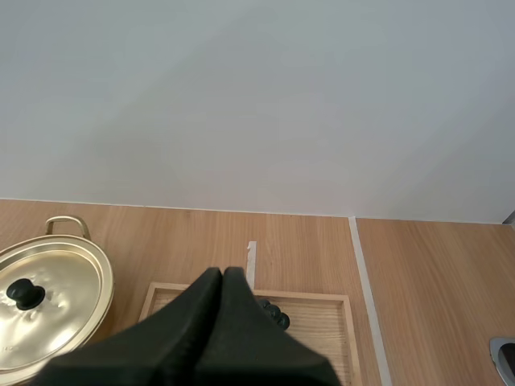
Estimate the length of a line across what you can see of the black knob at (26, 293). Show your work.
Physical size ≈ 3.3 cm
Edge pixels: (15, 281), (37, 305)
Size in the image = √((37 - 15)² + (305 - 281)²) = 33 px
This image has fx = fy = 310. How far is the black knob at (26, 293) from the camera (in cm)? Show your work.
Distance = focal length · physical size / size in the image = 310 · 3.3 / 33 = 31.0 cm
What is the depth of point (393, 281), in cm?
44.9
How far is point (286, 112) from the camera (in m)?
0.387
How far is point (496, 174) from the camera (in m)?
0.448
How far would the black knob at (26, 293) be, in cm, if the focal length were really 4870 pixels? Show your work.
Distance = focal length · physical size / size in the image = 4870 · 3.3 / 33 = 487.0 cm
